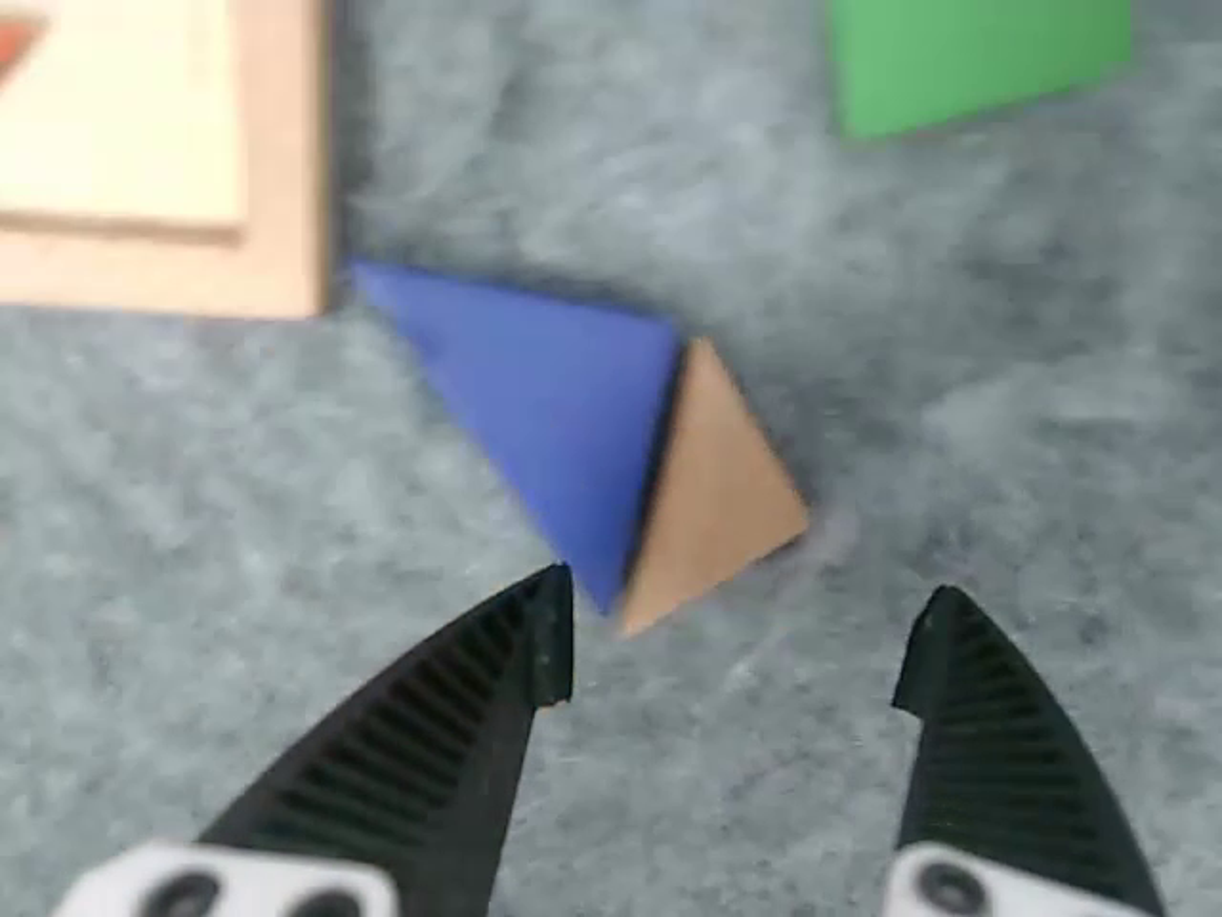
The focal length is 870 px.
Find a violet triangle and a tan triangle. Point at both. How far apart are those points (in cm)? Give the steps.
Violet triangle: at (545, 390), depth ≈ 12.7 cm
Tan triangle: at (716, 490), depth ≈ 13.0 cm
Offset in the image plane ≈ 2.9 cm
Depth offset = 13.0 − 12.7 = 0.3 cm
Total distance = √(offset in the image plane² + depth offset²) = √(2.9² + 0.3²) = 2.9 cm
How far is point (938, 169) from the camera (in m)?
0.124
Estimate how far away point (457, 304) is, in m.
0.123
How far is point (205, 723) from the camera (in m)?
0.151
